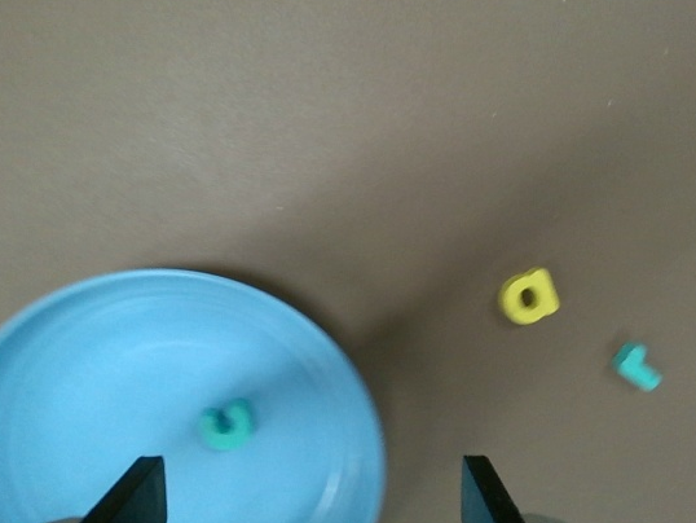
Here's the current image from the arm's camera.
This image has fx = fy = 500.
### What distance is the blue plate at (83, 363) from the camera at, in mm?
235 millimetres.

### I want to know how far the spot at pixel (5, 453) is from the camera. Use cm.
23.3 centimetres.

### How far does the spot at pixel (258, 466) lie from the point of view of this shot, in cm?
25.1 centimetres.

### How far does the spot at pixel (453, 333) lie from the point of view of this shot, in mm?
256 millimetres.

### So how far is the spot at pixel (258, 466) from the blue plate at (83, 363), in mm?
99 millimetres.

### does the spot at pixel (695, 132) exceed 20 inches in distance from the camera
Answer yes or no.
No.

